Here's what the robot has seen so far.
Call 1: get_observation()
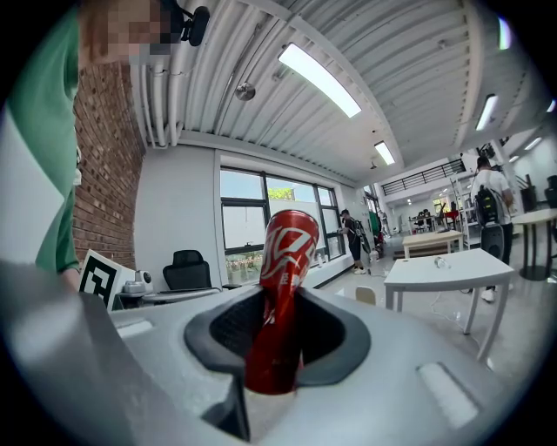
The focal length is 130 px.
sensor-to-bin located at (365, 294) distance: 91 cm
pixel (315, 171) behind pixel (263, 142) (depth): 93 cm
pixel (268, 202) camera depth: 253 cm
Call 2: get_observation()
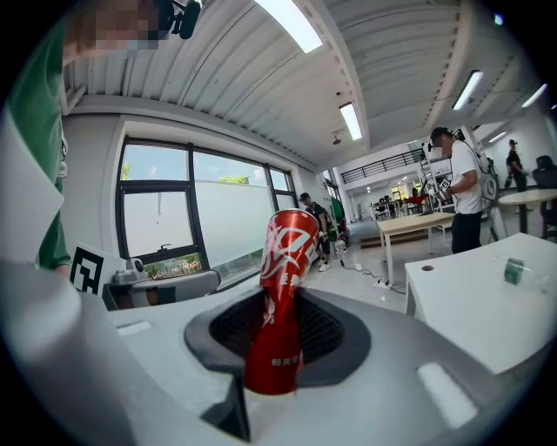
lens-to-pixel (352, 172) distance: 443 cm
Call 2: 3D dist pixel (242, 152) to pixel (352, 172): 415 cm
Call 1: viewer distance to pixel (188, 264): 119 cm
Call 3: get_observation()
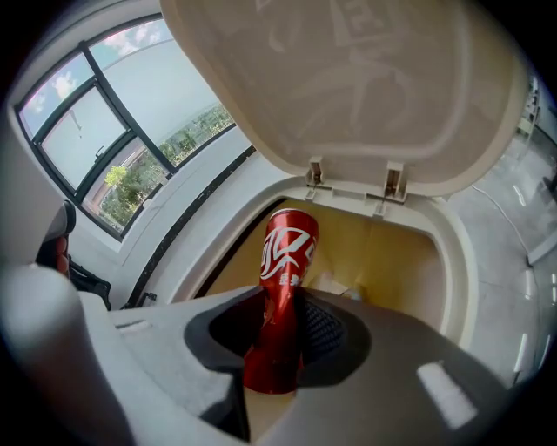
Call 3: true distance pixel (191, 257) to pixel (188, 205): 57 cm
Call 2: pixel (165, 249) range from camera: 120 cm
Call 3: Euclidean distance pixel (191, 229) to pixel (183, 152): 96 cm
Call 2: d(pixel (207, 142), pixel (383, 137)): 408 cm
